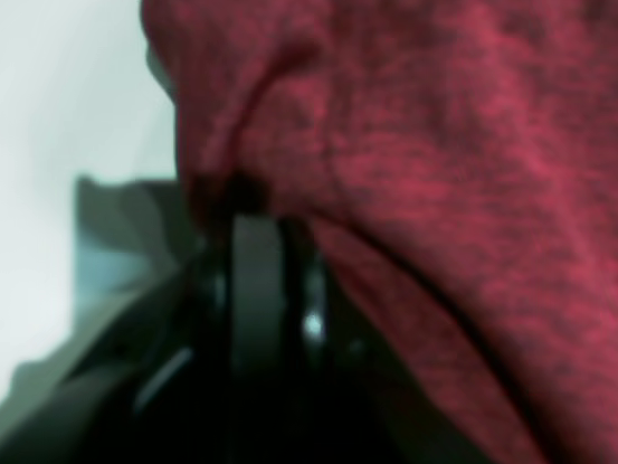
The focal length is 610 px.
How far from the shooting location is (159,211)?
12.4 centimetres

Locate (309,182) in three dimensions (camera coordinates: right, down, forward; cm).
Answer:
(0.0, -1.0, 12.5)

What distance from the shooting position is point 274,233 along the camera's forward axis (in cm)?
11.0

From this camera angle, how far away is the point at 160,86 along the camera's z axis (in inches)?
5.17

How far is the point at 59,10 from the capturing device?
13.4cm

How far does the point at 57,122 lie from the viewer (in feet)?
0.42

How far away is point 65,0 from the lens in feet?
0.44

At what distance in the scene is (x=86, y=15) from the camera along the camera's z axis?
0.14 metres

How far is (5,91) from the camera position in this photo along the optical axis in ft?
0.42

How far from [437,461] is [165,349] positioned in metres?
0.04

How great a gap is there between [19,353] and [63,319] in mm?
11

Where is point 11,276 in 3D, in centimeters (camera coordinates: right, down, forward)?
(-6.0, 0.9, 11.8)

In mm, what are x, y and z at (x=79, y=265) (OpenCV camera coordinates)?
(-47, 7, 120)

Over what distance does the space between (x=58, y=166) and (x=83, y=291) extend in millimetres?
27

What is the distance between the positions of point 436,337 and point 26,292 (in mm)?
84

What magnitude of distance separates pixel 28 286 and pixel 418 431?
84 millimetres

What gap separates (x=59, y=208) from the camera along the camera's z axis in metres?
0.12
